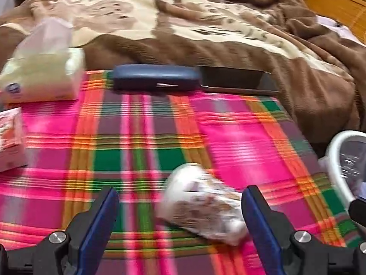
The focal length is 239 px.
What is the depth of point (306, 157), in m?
0.309
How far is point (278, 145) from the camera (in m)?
0.321
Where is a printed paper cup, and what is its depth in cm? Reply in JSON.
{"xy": [204, 209], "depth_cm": 20.2}
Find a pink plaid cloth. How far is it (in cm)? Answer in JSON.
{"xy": [127, 150], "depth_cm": 28.3}
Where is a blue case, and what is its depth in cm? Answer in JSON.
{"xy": [155, 78], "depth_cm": 37.5}
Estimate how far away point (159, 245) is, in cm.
19.9
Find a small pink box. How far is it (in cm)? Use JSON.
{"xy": [5, 139], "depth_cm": 22.2}
